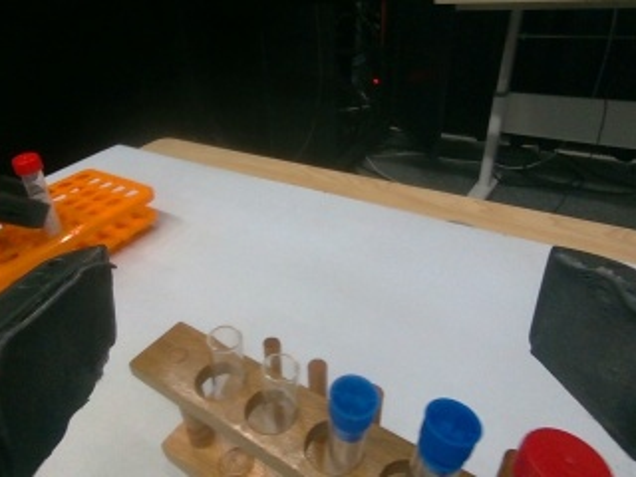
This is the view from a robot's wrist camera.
Input: Report the depth value at the wooden rack at (x=255, y=418).
[a] 4 cm
[b] 40 cm
[c] 8 cm
[d] 18 cm
Output: [d]
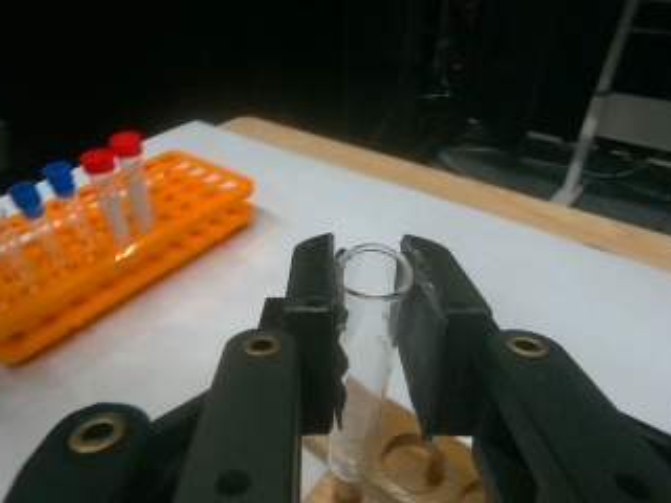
Input: Report the depth value at the wooden rack at (x=403, y=468).
[a] 11 cm
[b] 17 cm
Output: [b]
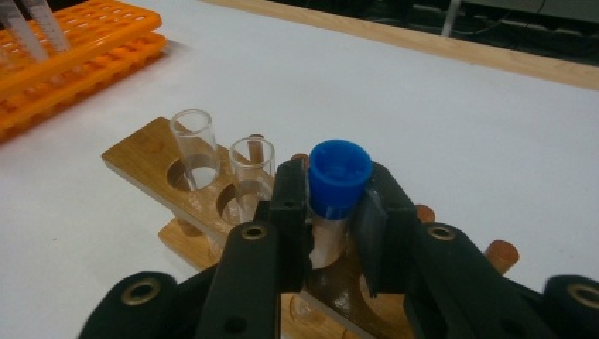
Input: Report the depth value at the wooden rack at (x=151, y=165).
[a] 28 cm
[b] 13 cm
Output: [b]
